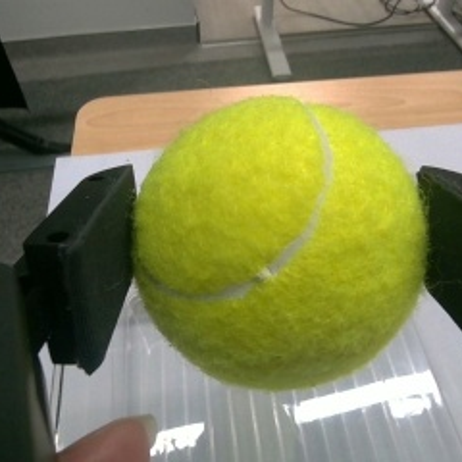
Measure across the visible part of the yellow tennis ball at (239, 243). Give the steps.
Real size ~ 6.7 cm
Edge pixels: (135, 243), (426, 243)
Size in pixels = 426 - 135 = 291 px
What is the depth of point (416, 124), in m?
0.364
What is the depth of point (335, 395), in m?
0.201
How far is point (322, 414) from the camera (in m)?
0.195
